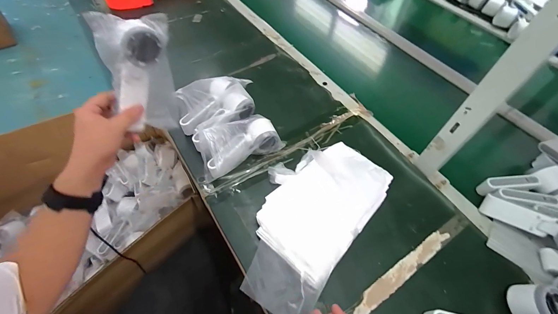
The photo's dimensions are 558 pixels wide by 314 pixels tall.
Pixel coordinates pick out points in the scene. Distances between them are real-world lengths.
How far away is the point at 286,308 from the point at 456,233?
1.124ft

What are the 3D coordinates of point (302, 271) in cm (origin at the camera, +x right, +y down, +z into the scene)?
(3.6, 17.8, 40.8)

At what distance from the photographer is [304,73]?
72.9 cm

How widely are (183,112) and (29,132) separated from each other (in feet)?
1.739

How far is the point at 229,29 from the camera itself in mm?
854

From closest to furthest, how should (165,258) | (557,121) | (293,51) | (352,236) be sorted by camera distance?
(352,236)
(165,258)
(293,51)
(557,121)

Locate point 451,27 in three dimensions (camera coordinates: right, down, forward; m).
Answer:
(0.953, -0.714, 1.451)

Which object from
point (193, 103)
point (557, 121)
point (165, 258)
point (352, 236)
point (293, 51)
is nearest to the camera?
point (352, 236)

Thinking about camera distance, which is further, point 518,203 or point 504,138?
point 504,138

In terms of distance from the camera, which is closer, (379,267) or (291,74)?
(379,267)

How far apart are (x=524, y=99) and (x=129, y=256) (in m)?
1.262

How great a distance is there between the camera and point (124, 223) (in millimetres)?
753

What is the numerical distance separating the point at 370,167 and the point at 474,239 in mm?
222

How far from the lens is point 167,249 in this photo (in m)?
0.675

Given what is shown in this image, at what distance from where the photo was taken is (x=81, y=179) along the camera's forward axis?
0.379 metres

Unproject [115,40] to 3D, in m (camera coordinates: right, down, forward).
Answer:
(-0.229, -0.164, 0.369)

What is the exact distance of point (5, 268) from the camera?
0.333 meters

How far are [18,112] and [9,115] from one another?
0.049 metres

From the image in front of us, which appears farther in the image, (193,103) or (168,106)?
(193,103)

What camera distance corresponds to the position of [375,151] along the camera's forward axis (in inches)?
22.86

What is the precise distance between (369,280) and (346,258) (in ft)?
0.161

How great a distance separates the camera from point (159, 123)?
470 mm

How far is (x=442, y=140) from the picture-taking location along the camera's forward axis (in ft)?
1.575
